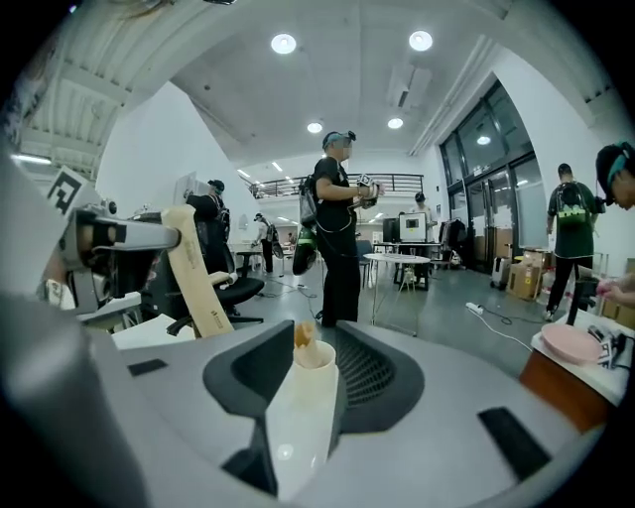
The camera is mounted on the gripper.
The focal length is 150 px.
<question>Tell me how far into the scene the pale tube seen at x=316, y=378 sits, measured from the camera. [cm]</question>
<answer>About 21.6 cm from the camera.</answer>
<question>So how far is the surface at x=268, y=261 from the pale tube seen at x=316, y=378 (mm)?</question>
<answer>Close to 3775 mm.</answer>
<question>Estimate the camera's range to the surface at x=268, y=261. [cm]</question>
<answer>It's about 376.1 cm away.</answer>
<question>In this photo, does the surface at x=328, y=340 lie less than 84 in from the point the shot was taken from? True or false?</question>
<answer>true</answer>
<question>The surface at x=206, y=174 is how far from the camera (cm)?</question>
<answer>The camera is 243.2 cm from the surface at x=206, y=174.</answer>
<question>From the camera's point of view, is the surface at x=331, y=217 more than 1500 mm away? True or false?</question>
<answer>false</answer>
